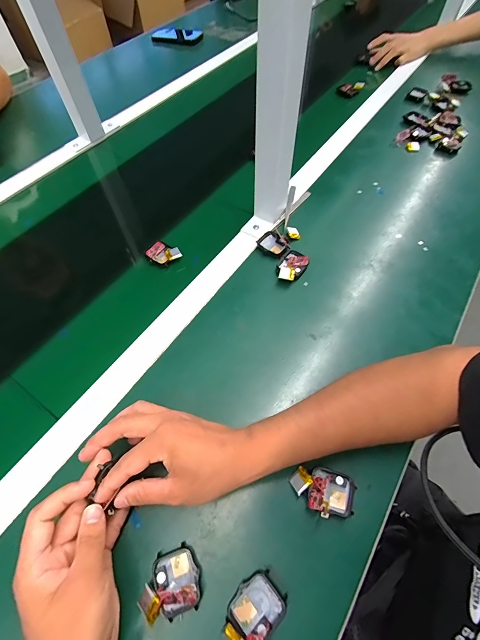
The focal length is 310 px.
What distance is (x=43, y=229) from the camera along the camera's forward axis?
85.4 cm

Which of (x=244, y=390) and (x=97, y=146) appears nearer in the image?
(x=244, y=390)

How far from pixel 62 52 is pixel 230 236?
1.348 feet

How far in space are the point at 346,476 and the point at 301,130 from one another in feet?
3.088

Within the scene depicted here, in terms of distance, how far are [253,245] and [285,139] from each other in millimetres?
148

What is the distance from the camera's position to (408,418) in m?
0.290

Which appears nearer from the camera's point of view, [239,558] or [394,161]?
[239,558]

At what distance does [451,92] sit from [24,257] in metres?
1.105

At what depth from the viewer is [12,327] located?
0.934 metres

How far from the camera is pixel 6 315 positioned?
0.914 metres

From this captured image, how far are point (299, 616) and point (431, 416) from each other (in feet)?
0.687

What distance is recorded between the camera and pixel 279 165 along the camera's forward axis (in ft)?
1.389

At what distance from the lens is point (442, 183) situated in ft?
1.766

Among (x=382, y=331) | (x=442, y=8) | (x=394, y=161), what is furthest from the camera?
(x=442, y=8)

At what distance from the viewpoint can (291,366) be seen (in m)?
0.388

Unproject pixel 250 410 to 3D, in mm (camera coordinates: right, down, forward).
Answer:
(12, 103, 358)

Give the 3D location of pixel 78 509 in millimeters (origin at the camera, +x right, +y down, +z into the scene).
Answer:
(-135, 159, 265)

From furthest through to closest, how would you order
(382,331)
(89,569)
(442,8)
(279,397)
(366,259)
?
(442,8) > (366,259) > (382,331) > (279,397) > (89,569)

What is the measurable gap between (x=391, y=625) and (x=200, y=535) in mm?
223

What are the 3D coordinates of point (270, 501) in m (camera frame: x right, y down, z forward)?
(0.031, 0.181, 0.315)

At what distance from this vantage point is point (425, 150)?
59.1cm

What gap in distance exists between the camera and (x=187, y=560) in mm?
290
